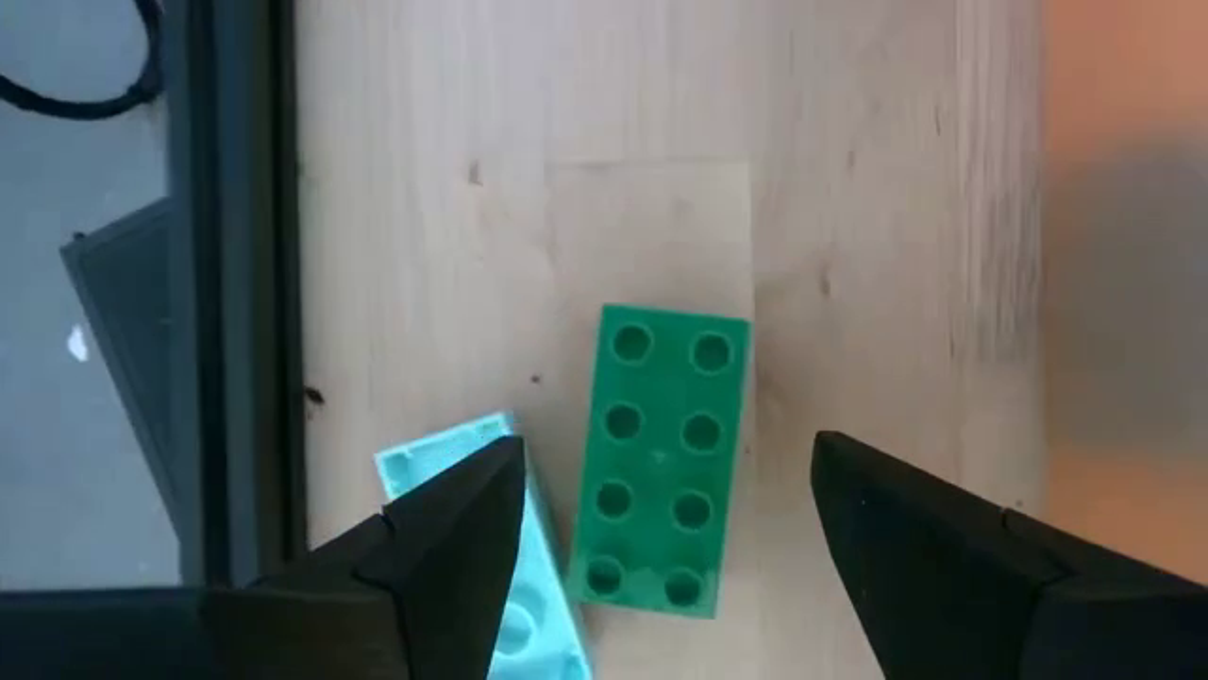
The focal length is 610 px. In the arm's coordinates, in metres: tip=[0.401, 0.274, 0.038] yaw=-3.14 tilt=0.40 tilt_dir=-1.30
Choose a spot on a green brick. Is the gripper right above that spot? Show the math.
Green brick: pixel (659, 459)
Where the gripper would land: (666, 445)
Offset right in the picture ≈ -0.002 m
Offset up in the picture ≈ -0.002 m
Picture right, in the arm's axes = (cos(yaw), sin(yaw)) = (cos(-3.14), sin(-3.14)) = (-1.000, -0.002)
Picture up, in the arm's axes = (-sin(yaw), cos(yaw)) = (0.002, -1.000)
Move = offset right × picture right + offset up × picture up = -0.002 × (-1.000, -0.002) + (-0.002) × (0.002, -1.000) = (0.002, 0.002) m
Goal = tip + move = (0.401, 0.274) + (0.002, 0.002) = (0.403, 0.276) m
Length of the move = √(0.002² + 0.002²) = 0.003 m
Lined up (within 0.02 m)? 0.003 < 0.02, so yes
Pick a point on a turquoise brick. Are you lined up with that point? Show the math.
Turquoise brick: pixel (538, 601)
Where the gripper would land: (666, 445)
Offset right in the picture ≈ -0.029 m
Offset up in the picture ≈ -0.036 m
Picture right, in the arm's axes = (cos(yaw), sin(yaw)) = (cos(-3.14), sin(-3.14)) = (-1.000, -0.002)
Picture up, in the arm's axes = (-sin(yaw), cos(yaw)) = (0.002, -1.000)
Move = offset right × picture right + offset up × picture up = -0.029 × (-1.000, -0.002) + (-0.036) × (0.002, -1.000) = (0.029, 0.036) m
Goal = tip + move = (0.401, 0.274) + (0.029, 0.036) = (0.430, 0.310) m
Length of the move = √(0.029² + 0.036²) = 0.046 m
Lined up (within 0.02 m)? 0.046 ≥ 0.02, so no
